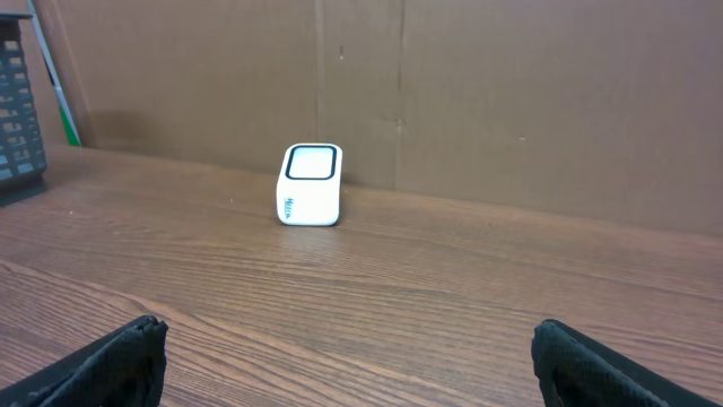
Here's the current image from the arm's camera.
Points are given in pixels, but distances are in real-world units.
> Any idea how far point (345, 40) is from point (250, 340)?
46.8 cm
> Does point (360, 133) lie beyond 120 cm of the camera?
no
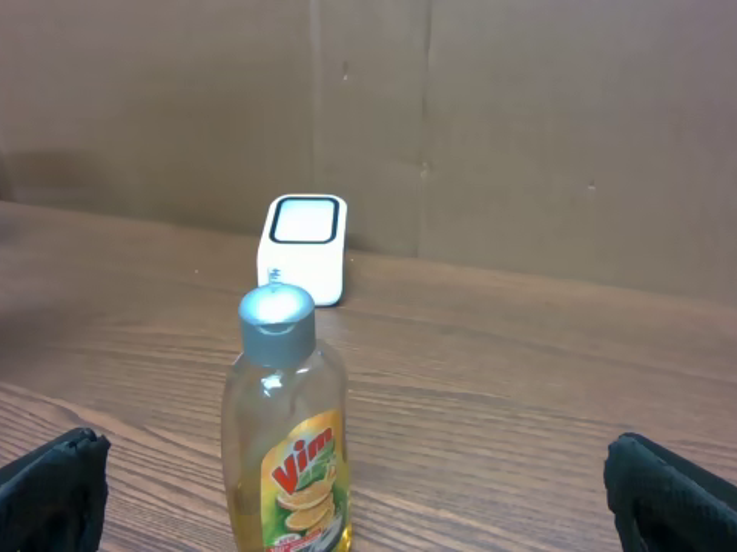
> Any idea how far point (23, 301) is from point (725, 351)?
71.6 cm
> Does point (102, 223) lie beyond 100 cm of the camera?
no
